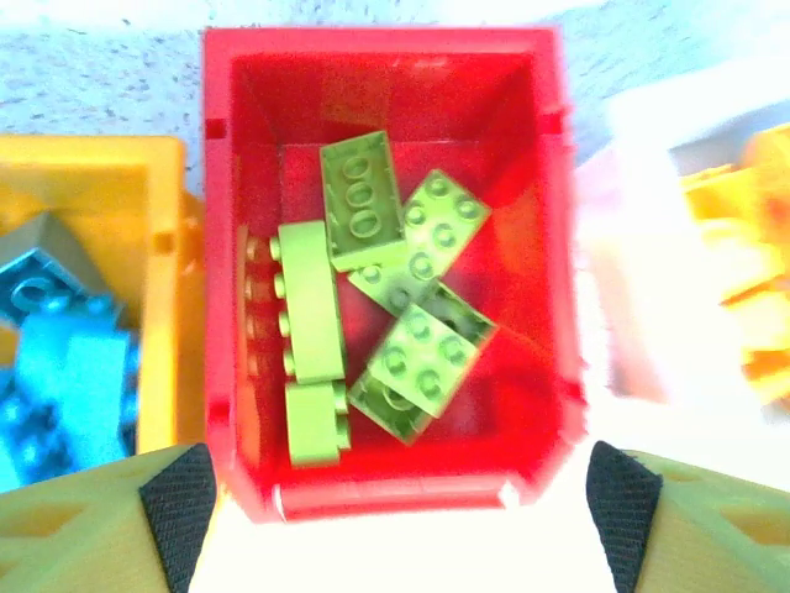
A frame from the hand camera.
Looking at the picture, what's the actual width of the green brick at <361, 185> (cm)?
=> Just about 3.2 cm.
Give your best guess for how wide the small green square lego at <424, 358> is. Report lengths in cm.
=> I'd estimate 3.3 cm.
From this vantage point, how far off is the yellow-orange bin at <116, 190> (cm)?
=> Close to 17.8 cm.
